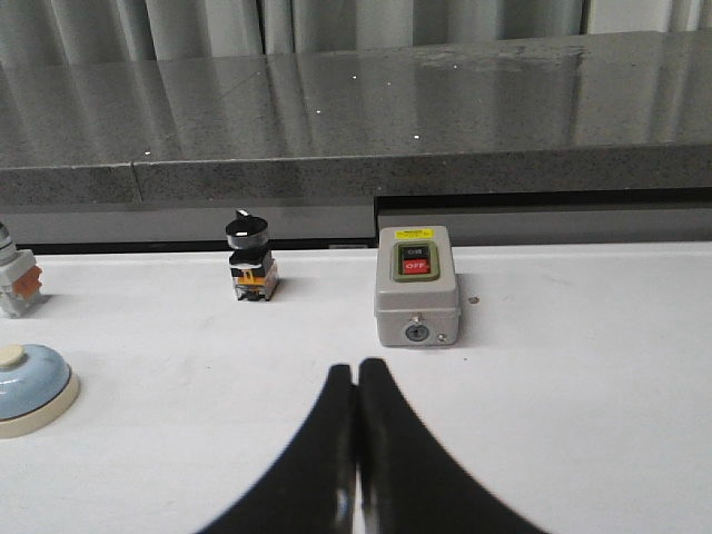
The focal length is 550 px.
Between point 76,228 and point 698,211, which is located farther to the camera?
point 76,228

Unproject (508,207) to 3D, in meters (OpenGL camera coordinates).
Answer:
(0.144, 0.043, -0.505)

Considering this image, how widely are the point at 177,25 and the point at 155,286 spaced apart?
2.619ft

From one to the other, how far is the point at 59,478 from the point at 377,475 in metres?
0.312

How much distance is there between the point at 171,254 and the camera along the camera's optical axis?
0.547 m

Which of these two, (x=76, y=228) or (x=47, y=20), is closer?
(x=76, y=228)

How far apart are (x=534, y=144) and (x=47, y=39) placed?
1111 mm

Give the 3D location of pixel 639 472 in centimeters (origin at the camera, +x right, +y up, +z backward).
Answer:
(15.1, -11.5, -29.0)

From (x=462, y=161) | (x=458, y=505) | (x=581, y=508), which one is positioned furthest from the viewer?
(x=462, y=161)

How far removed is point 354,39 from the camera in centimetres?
110.2

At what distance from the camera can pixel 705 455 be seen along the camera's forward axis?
29.7 centimetres

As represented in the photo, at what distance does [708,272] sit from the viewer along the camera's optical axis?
453 millimetres

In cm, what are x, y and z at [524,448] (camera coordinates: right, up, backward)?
(9.6, -10.9, -30.9)

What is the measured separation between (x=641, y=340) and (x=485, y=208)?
0.179 m

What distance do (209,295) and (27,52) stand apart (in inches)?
38.28

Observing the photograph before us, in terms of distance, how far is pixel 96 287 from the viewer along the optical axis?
502 mm

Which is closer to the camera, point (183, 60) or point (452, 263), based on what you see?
point (452, 263)

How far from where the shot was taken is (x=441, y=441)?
319mm

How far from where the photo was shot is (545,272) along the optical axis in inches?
18.41

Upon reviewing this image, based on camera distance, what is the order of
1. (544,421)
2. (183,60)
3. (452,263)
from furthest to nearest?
(183,60)
(452,263)
(544,421)

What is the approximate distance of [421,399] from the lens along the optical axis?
0.348m

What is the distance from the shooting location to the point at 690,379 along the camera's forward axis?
0.346m

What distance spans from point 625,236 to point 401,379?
0.276m
